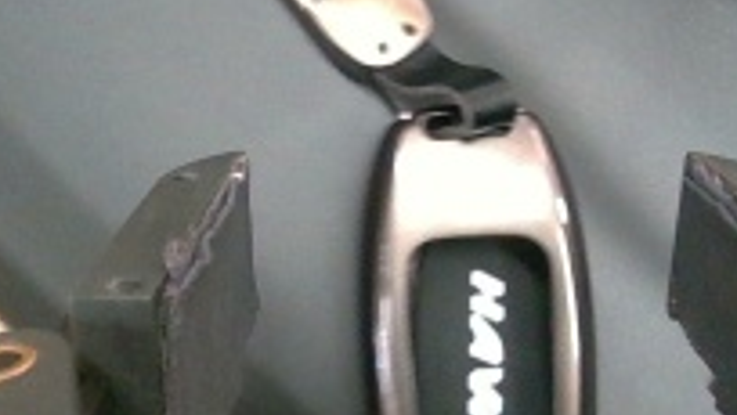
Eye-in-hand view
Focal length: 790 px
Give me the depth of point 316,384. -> The depth is 152 mm.
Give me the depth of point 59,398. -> The depth is 63 mm.
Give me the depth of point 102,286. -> The depth is 71 mm.
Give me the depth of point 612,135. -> The depth is 158 mm.
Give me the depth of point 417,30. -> The depth is 159 mm.
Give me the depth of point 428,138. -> The depth is 151 mm.
